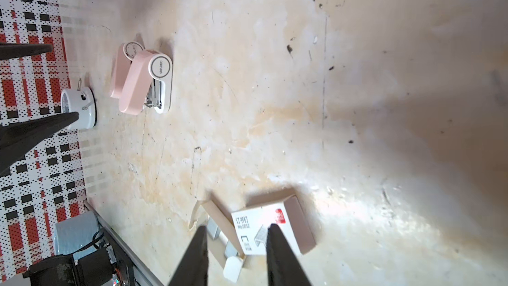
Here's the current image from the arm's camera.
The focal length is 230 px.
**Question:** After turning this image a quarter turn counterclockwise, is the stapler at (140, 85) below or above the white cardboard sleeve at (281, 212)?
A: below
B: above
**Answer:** A

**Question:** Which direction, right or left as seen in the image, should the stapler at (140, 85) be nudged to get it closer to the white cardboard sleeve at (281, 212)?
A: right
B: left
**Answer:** A

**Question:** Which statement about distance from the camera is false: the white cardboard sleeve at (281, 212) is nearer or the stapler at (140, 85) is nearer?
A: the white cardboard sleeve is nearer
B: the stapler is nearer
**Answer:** B

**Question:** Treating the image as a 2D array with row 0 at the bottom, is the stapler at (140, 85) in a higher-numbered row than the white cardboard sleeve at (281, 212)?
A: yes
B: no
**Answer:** A

